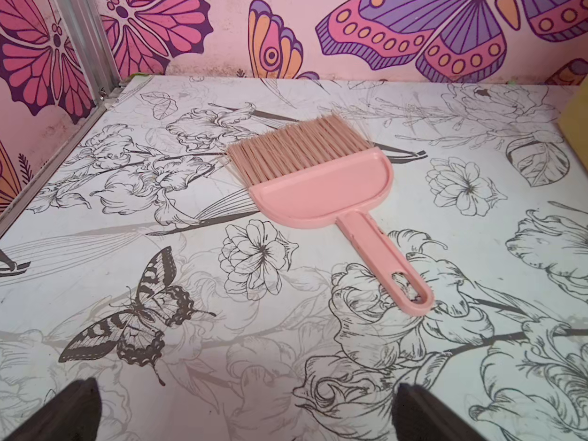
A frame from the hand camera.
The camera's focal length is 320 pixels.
The distance between the camera and the point at x=210, y=381 comes out to 17 cm.
The point at x=338, y=323 sits 19 cm from the camera.
Measured from the camera, the point at x=37, y=276 is 20 cm away.
The point at x=217, y=274 appears at a camera distance of 21 cm.
From where the picture was taken, the point at x=130, y=411 is about 16 cm away.
Measured point to point, the point at x=37, y=276 and the point at x=285, y=228 are 18 cm apart.
The point at x=428, y=11 sits 37 cm from the camera.
From the viewpoint of this photo, the point at x=285, y=228 is 24 cm away.
